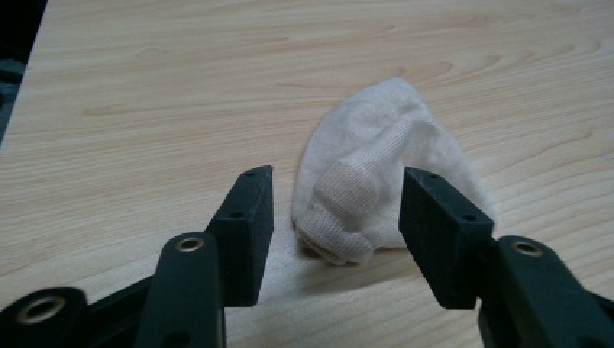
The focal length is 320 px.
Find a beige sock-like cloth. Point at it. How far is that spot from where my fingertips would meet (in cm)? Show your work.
Where the fingertips would meet: at (334, 195), depth ≈ 11.4 cm
Beige sock-like cloth: at (380, 135), depth ≈ 12.7 cm
Forward = object depth − fingertip depth = 12.7 − 11.4 = 1.3 cm
Right of the fingertips ≈ 2.0 cm
Down from the fingertips ≈ -2.3 cm
Distance = √(forward² + right² + down²) = √(1.3² + 2.0² + (-2.3)²) = 3.3 cm
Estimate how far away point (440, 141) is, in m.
0.130
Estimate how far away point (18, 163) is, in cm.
15.8
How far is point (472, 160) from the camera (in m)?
0.184
